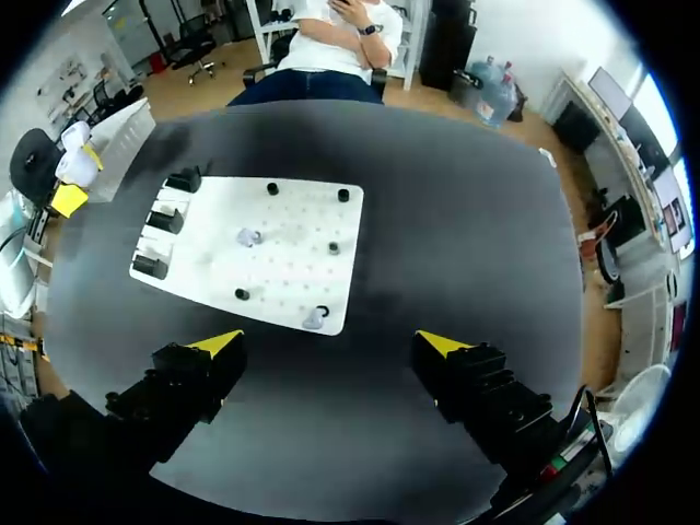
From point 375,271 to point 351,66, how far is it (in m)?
0.95

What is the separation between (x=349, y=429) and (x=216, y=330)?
0.17 meters

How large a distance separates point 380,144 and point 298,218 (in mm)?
151

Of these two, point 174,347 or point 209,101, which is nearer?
point 174,347

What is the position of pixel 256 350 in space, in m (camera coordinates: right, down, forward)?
(-0.078, 0.093, 0.202)

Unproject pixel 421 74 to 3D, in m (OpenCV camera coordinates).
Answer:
(0.735, -1.567, 1.462)

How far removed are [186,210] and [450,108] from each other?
187.8 centimetres

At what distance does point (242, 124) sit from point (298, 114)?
0.306 feet

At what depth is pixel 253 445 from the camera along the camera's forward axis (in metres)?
0.17

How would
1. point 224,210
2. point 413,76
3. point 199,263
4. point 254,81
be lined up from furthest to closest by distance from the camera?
point 413,76, point 254,81, point 224,210, point 199,263

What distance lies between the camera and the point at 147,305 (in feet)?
0.71

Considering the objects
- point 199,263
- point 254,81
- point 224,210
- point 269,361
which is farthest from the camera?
point 254,81

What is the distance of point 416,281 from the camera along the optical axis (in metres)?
0.22

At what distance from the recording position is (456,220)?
0.788 ft

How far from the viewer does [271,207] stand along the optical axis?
24.6cm

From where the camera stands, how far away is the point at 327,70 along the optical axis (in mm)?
701

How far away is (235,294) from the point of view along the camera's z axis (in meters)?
0.20

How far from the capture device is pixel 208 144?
0.984 feet

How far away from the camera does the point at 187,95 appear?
1671 mm

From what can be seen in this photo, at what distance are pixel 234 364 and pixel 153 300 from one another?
23.3cm

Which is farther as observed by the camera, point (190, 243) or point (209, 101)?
point (209, 101)

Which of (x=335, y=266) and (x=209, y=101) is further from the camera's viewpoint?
(x=209, y=101)

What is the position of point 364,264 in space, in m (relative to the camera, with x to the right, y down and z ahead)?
(0.027, 0.009, 0.227)
